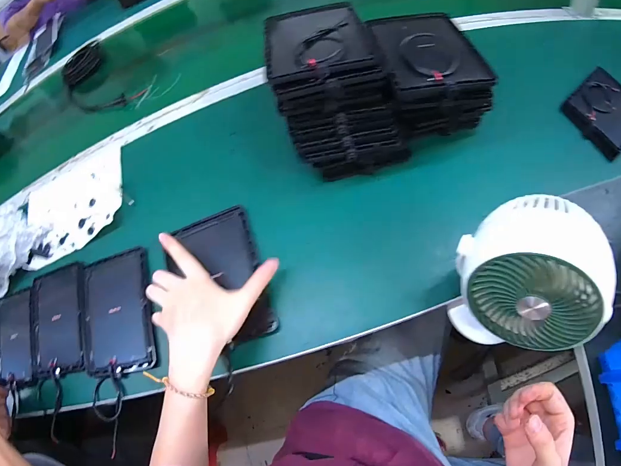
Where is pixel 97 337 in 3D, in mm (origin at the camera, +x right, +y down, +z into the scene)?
(-288, 139, 424)

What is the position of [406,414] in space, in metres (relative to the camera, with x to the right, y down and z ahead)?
(0.147, 0.264, 0.482)

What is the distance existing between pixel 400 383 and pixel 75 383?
0.48 meters

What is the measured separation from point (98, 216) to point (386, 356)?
0.51m

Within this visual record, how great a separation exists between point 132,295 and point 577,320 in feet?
1.65

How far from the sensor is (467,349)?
104.6 cm

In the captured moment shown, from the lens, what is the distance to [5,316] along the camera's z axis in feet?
1.57

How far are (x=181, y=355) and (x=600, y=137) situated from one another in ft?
2.10

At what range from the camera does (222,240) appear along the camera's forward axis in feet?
1.48

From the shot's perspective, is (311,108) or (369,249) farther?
(369,249)

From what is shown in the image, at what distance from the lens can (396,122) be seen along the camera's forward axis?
1.266ft

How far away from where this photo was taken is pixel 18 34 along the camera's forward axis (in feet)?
3.00

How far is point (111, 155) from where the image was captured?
554 mm

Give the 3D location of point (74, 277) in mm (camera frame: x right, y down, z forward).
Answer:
(-359, 63, 472)

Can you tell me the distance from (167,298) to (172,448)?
159 mm

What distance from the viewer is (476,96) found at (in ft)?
1.19

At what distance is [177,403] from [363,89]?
364 millimetres

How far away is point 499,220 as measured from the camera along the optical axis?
0.955 feet

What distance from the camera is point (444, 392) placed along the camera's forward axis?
105.4cm
